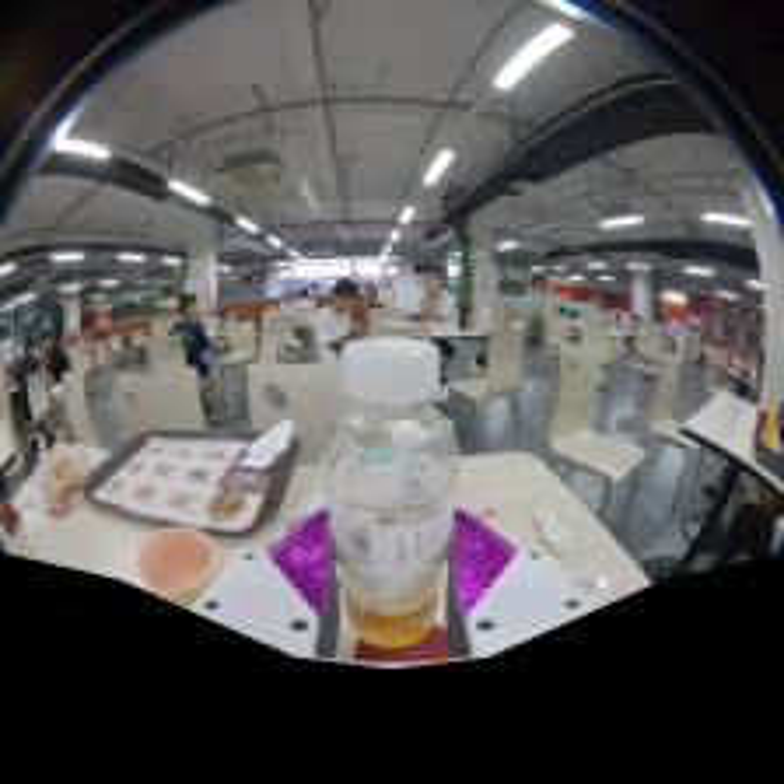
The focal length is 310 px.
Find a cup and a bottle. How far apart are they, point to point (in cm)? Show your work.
Cup: at (176, 565), depth ≈ 20.0 cm
Bottle: at (390, 467), depth ≈ 9.6 cm
Difference in the image plane ≈ 25.5 cm
Depth difference = 20.0 - 9.6 = 10.4 cm
Distance = sqrt(difference in the image plane^2 + depth difference^2) = sqrt(25.5^2 + 10.4^2) = 27.5 cm
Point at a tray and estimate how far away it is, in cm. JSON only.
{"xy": [281, 470], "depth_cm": 43.1}
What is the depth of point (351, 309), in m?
2.533
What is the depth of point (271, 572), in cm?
8.3
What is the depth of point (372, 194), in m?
5.754
